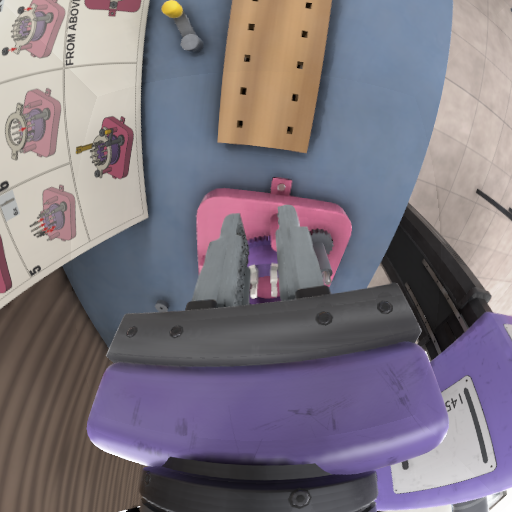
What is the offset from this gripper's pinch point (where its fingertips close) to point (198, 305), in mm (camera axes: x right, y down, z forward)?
(-26, 37, -68)

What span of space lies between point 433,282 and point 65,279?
897 mm

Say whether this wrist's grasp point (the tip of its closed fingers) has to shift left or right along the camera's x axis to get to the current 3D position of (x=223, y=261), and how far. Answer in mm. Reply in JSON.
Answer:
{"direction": "left", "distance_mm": 19}

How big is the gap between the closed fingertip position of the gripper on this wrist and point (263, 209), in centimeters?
12.5

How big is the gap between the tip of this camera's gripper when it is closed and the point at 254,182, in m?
0.149

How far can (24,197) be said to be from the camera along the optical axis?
5.64 inches

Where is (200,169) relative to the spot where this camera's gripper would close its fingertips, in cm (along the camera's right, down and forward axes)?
(-7.3, -8.9, 12.0)

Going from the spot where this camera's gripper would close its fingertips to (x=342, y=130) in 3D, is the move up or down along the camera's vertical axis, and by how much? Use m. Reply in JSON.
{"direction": "up", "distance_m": 0.128}

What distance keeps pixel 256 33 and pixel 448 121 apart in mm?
1274

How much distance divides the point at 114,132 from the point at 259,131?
163mm

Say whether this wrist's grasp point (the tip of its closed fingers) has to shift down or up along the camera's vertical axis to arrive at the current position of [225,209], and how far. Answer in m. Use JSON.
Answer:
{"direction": "up", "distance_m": 0.037}

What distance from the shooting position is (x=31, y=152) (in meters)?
0.132

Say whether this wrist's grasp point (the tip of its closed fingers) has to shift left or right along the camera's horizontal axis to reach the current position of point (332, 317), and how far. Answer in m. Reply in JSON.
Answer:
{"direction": "right", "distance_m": 0.016}

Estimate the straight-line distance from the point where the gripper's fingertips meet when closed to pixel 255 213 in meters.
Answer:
0.128

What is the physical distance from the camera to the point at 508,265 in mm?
1335

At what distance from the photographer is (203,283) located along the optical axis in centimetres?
9.6

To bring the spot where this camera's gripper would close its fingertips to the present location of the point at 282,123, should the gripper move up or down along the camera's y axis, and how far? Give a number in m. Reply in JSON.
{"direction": "up", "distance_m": 0.118}

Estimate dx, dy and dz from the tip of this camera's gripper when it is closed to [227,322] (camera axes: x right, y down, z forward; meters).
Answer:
(-0.012, 0.037, -0.087)

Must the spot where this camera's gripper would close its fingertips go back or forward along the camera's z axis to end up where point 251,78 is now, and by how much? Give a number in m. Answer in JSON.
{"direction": "forward", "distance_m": 0.033}

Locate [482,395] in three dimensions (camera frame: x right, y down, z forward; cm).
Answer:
(28.4, 17.5, 15.7)
